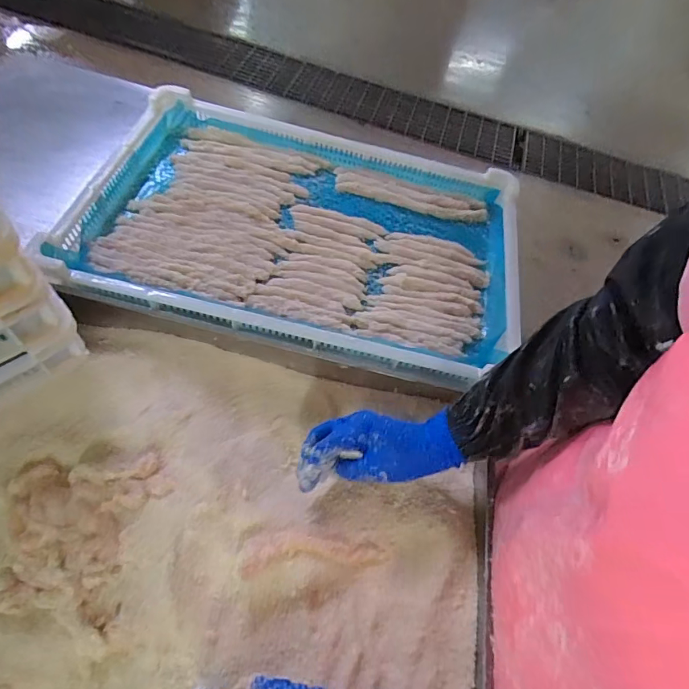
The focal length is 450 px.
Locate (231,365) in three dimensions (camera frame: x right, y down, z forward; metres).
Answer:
(-0.141, 0.026, 0.558)

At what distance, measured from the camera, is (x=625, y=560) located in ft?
0.681

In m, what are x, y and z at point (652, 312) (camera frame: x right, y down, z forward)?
(0.234, -0.024, 0.339)

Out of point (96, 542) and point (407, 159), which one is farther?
point (407, 159)

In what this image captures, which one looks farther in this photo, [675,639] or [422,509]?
[422,509]

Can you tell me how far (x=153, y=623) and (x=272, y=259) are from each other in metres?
0.428

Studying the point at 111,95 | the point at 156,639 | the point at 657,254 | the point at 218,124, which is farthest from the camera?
the point at 111,95

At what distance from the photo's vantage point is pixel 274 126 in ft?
2.384

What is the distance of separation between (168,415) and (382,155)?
515 mm

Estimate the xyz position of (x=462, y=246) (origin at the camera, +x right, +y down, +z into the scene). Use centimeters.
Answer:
(17.9, -14.8, 67.5)

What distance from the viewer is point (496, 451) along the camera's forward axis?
425mm

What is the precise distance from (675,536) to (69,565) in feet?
1.554

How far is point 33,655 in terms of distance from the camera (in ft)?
1.262

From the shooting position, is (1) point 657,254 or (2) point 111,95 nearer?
(1) point 657,254

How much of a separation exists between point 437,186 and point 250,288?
36.8cm

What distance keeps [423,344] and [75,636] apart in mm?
458

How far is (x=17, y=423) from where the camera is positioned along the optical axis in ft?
1.665

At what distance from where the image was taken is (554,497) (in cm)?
33.3

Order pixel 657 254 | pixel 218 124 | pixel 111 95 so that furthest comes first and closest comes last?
1. pixel 111 95
2. pixel 218 124
3. pixel 657 254

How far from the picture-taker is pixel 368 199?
0.705m

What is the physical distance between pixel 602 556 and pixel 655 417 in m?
0.075

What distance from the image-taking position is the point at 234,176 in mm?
683

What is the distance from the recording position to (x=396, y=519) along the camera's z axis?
47.1 centimetres
